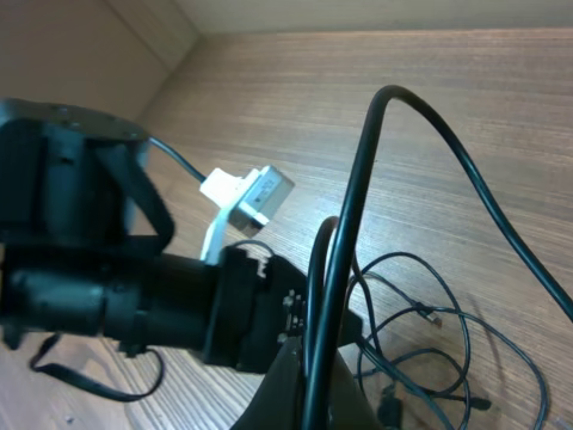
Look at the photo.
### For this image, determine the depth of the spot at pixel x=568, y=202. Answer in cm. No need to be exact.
approx. 32cm

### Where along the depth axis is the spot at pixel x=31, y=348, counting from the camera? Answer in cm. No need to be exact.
approx. 63cm

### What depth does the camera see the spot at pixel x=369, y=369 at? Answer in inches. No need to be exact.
approx. 14in

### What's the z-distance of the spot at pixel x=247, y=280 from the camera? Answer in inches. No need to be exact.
approx. 9in

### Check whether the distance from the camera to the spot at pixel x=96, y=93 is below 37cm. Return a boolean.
false

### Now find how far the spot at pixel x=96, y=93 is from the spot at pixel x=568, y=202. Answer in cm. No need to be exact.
approx. 78cm

